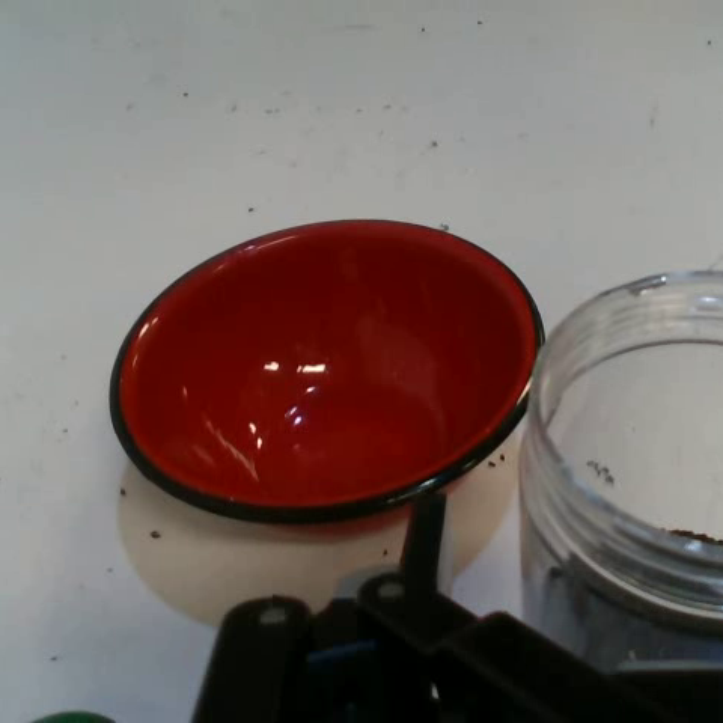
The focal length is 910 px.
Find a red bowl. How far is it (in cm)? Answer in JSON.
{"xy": [332, 368], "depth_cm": 39.0}
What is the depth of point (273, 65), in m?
0.613
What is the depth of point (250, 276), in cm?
37.2
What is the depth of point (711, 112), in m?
0.545
